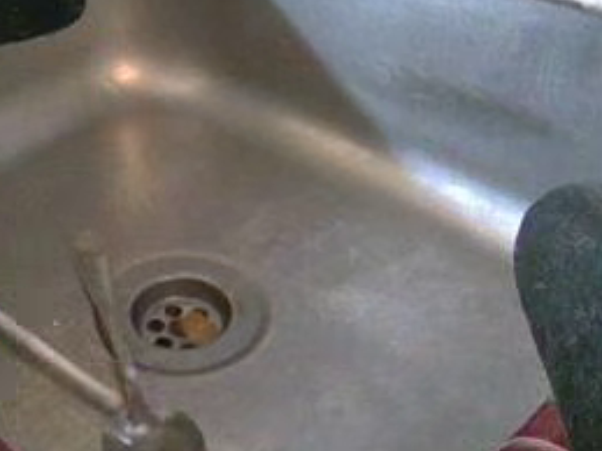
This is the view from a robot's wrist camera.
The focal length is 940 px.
Estimate the camera's range to the spot at pixel 31,396. (in meters) Answer: 0.417 m
What's the z-distance of the spot at pixel 70,173 from the camera, in meters? Answer: 0.552 m
which is nearer, the spot at pixel 254,12 or the spot at pixel 138,391 Answer: the spot at pixel 138,391
Distance of the spot at pixel 254,12 relative to the spot at pixel 456,196, in meters? Answer: 0.159 m
distance from camera to the spot at pixel 254,80, in meters? Answer: 0.567 m
Work out how far the spot at pixel 17,96 is from the camera's viewpoint. (in meters) Answer: 0.550 m
what depth is the spot at pixel 456,196 at
(in meters) Answer: 0.506 m
